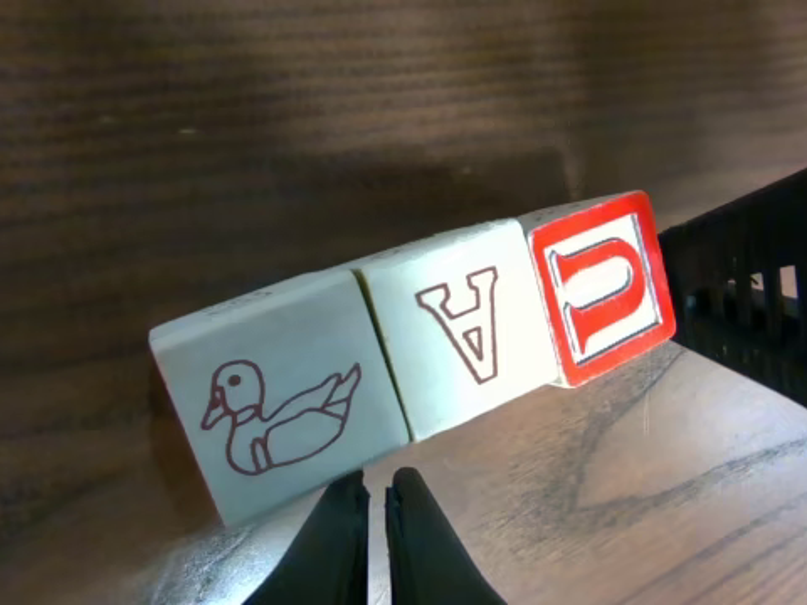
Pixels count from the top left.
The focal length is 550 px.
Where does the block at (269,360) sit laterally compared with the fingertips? That's 1.4cm to the left.
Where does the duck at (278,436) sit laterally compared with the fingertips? That's 1.3cm to the left.
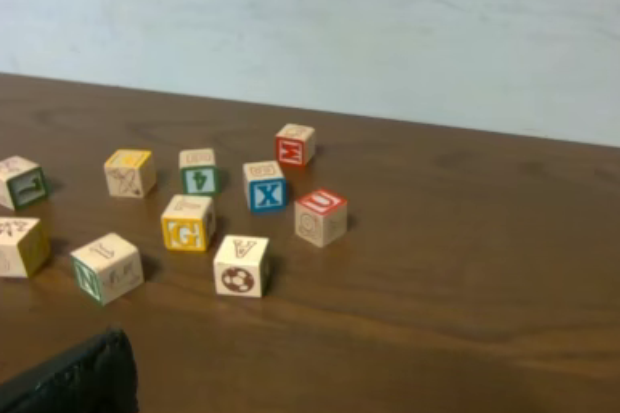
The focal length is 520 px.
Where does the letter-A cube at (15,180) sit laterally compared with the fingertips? That's 29.1cm to the left.
